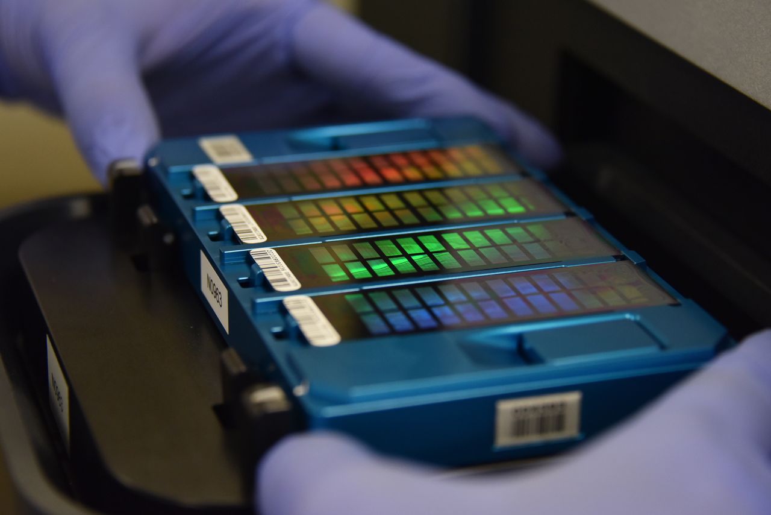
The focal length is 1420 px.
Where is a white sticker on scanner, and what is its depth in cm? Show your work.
Location: (58, 393)
Endpoints: (47, 336), (68, 451)
Span in the image = sqrt((68 - 47)**2 + (451 - 336)**2) = 117 px
Real span ~ 2.1 cm
Depth = focal length * real span / span in the image = 1420 * 2.1 / 117 = 25.5 cm
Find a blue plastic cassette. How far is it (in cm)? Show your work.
Location: (424, 285)
Endpoints: (152, 192), (679, 377)
Span in the image = sqrt((679 - 152)**2 + (377 - 192)**2) = 559 px
Real span ~ 9.8 cm
Depth = focal length * real span / span in the image = 1420 * 9.8 / 559 = 24.9 cm
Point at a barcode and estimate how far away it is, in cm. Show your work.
Location: (537, 418)
Endpoints: (496, 427), (580, 410)
Span in the image = sqrt((580 - 496)**2 + (427 - 410)**2) = 86 px
Real span ~ 1.4 cm
Depth = focal length * real span / span in the image = 1420 * 1.4 / 86 = 23.1 cm
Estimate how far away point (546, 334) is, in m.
0.234
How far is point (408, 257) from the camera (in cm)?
26.0
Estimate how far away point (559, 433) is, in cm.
22.8
